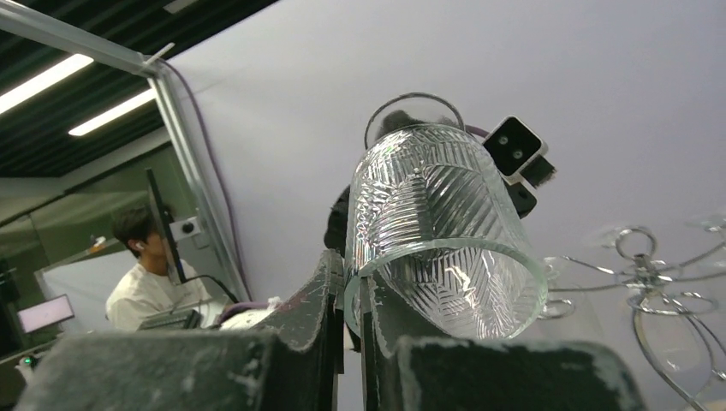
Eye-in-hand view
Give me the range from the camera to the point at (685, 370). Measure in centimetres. 56.5 centimetres
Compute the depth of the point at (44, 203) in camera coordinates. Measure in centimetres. 391.2 centimetres
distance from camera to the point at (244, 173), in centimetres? 76.3 centimetres
